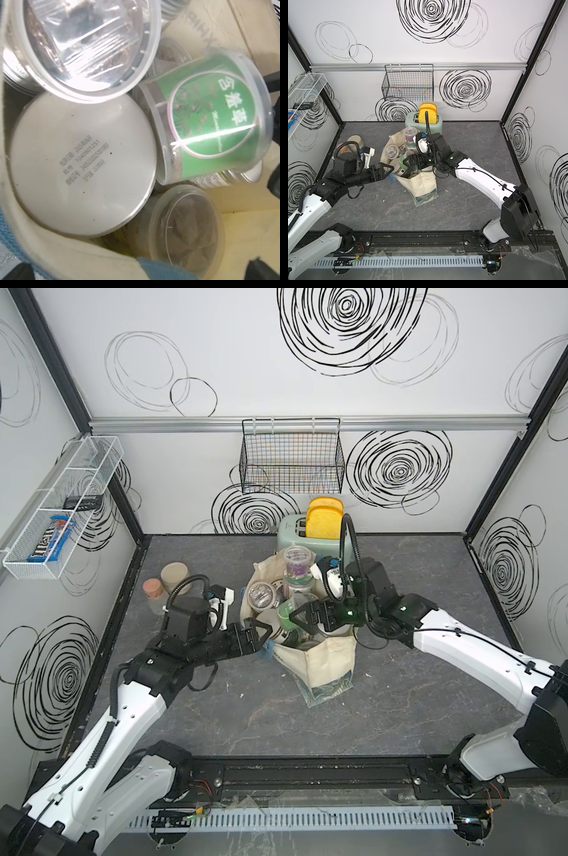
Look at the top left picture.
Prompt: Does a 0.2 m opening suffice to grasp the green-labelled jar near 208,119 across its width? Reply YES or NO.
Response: YES.

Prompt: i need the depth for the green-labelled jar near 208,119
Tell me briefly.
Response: In this image, the depth of the green-labelled jar near 208,119 is roughly 6.0 in.

